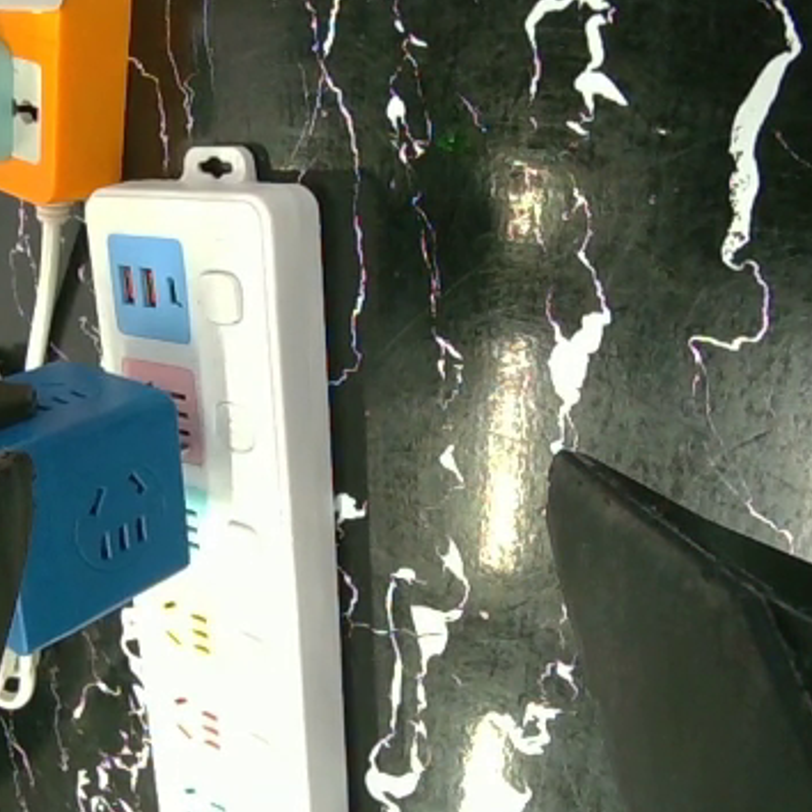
Sweeping upward from the bottom border of the picture, would the white power strip be reached before the blue plug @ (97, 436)?
No
If the next step is grabbing the blue plug, which way, left or right in the camera image, should the gripper head?
Left
Which is safer from a crop that removes the bottom part of the photo, the white power strip or the blue plug?
The white power strip
